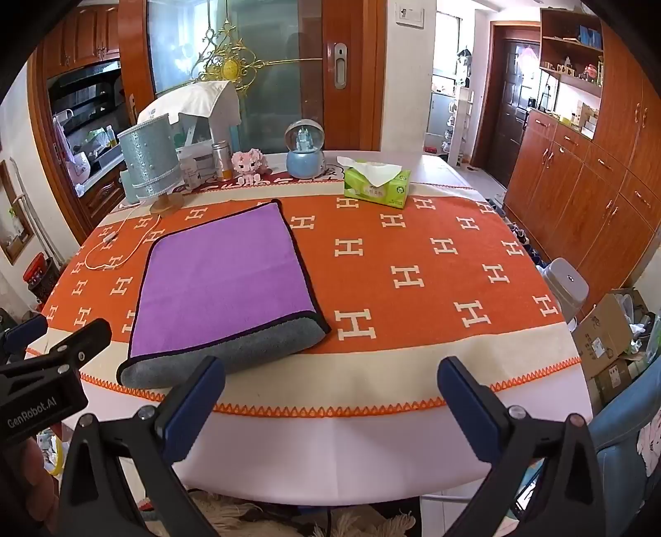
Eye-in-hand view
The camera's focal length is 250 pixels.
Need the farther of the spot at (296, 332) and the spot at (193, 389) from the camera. spot at (296, 332)
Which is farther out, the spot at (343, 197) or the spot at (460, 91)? spot at (460, 91)
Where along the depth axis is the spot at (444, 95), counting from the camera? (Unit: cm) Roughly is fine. 223
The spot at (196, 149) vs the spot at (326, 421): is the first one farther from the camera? yes
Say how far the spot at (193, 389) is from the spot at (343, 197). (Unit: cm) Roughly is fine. 52
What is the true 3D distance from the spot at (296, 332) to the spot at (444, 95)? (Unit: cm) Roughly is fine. 338
